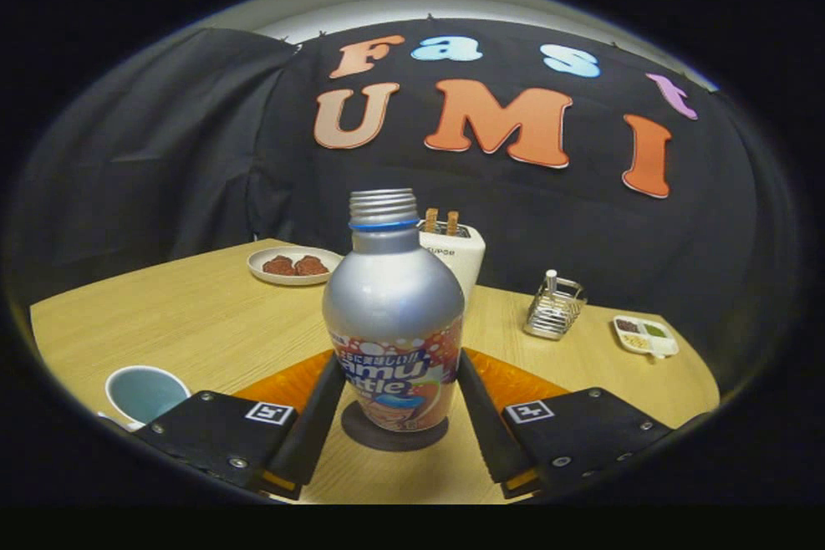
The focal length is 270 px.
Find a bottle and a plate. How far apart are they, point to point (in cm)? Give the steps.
Bottle: pixel (391, 293), depth ≈ 10.2 cm
Plate: pixel (295, 252), depth ≈ 61.8 cm
Gap in the image plane ≈ 23.6 cm
Depth gap = 61.8 − 10.2 = 51.6 cm
Straight-line distance = √(gap in the image plane² + depth gap²) = √(23.6² + 51.6²) = 56.7 cm
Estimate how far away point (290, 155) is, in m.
0.779
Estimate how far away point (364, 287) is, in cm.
10.4
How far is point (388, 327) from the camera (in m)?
0.100
